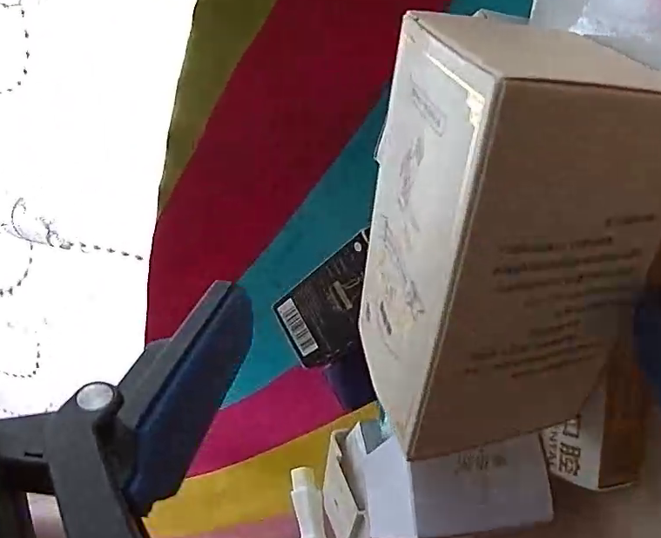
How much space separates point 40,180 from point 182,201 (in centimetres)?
12.1

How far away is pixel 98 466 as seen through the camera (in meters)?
0.072

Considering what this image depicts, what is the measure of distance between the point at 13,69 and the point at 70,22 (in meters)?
0.051

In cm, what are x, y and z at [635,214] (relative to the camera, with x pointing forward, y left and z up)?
(8.7, -5.6, 0.8)

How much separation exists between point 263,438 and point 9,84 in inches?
11.05

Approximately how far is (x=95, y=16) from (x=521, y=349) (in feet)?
0.976

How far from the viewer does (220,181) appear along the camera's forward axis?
0.297 m

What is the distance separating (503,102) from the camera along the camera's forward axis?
0.235 feet

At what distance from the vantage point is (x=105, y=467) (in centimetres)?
7.2

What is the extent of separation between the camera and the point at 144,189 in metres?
0.350

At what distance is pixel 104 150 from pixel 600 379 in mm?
317

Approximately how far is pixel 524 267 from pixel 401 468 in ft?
0.287

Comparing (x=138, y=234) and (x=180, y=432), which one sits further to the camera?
(x=138, y=234)

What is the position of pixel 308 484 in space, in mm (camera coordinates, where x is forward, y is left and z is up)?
(282, 17, -120)

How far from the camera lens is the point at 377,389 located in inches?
5.52

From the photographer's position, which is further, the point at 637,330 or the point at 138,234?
the point at 138,234

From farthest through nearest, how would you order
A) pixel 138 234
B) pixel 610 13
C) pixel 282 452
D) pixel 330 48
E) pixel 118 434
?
pixel 138 234 → pixel 282 452 → pixel 330 48 → pixel 610 13 → pixel 118 434

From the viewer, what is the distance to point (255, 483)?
35.2 centimetres

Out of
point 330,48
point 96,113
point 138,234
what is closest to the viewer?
point 330,48

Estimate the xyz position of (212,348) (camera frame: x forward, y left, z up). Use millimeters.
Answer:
(101, 23, -16)

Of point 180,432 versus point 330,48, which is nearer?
point 180,432

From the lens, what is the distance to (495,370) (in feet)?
0.355

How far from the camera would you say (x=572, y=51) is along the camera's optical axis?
0.284 feet
